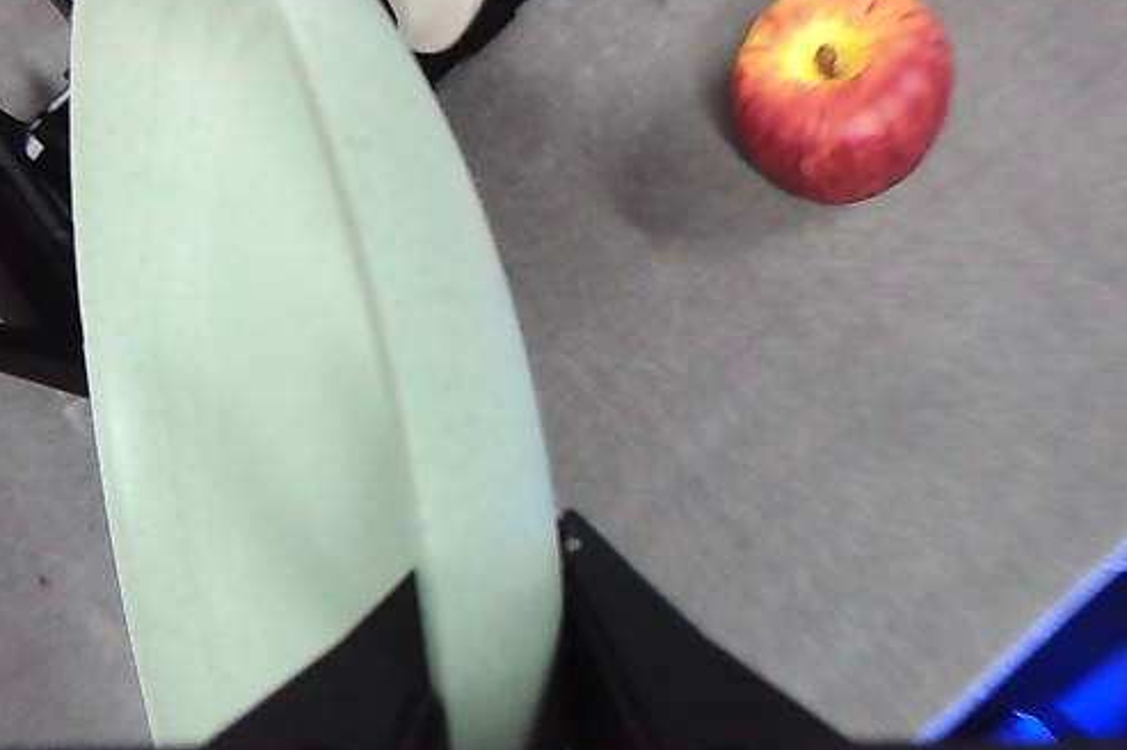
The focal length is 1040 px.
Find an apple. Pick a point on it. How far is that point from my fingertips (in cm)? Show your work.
Where the fingertips would meet: at (521, 547), depth ≈ 13.3 cm
Apple: at (842, 67), depth ≈ 35.0 cm
Ahead = object depth − fingertip depth = 35.0 − 13.3 = 21.7 cm
Right of the fingertips ≈ 10.8 cm
Down from the fingertips ≈ -11.8 cm
Distance = √(ahead² + right² + down²) = √(21.7² + 10.8² + (-11.8)²) = 27.0 cm
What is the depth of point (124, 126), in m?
0.22
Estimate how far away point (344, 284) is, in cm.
18.0
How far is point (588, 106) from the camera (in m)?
0.42
